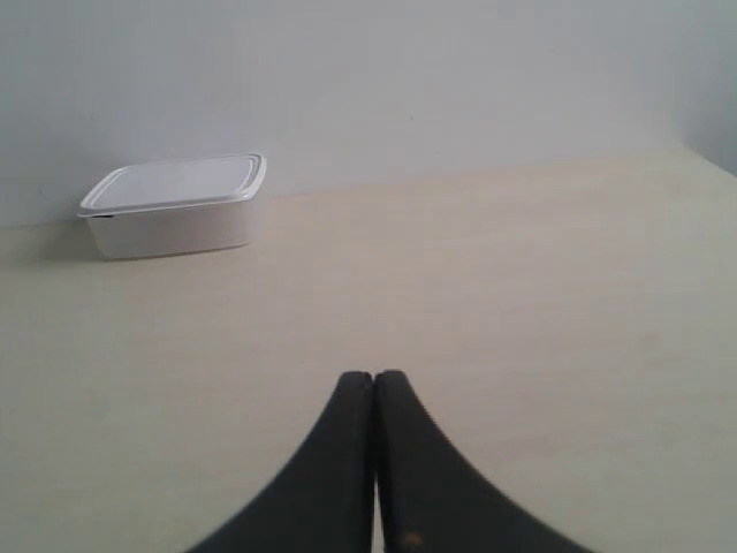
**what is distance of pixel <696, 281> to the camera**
about 0.475 m

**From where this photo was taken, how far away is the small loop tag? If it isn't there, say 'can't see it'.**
can't see it

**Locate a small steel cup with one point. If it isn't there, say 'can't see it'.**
can't see it

